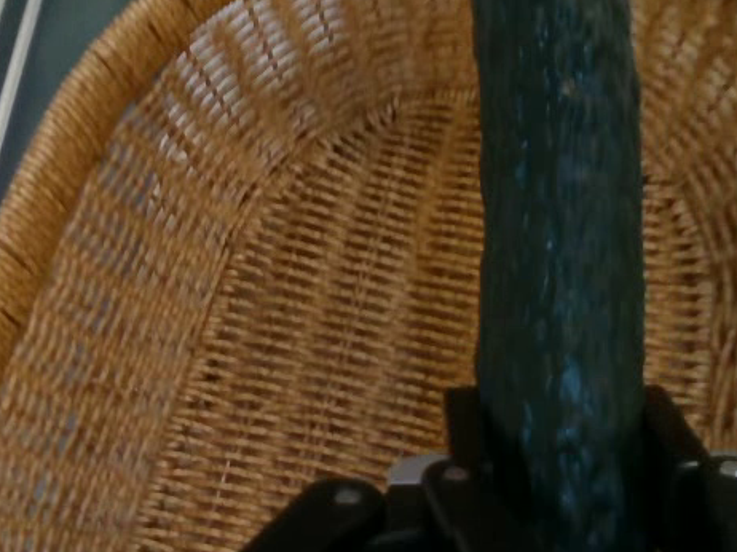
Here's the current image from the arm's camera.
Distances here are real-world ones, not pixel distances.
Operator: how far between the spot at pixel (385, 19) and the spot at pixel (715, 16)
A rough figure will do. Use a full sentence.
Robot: The distance separating the spot at pixel (385, 19) and the spot at pixel (715, 16) is roughly 5 inches.
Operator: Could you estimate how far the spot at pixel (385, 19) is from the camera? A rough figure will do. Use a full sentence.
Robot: The depth at the spot at pixel (385, 19) is 15 inches.
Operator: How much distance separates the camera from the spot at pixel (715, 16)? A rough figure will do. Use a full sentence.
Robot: The estimated depth of the spot at pixel (715, 16) from the camera is 12 inches.
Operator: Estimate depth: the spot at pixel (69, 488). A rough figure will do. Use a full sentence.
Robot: From where the picture was taken, the spot at pixel (69, 488) is about 13 inches away.
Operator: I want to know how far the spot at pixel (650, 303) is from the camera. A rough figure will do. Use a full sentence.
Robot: From the viewpoint of this photo, the spot at pixel (650, 303) is 13 inches away.
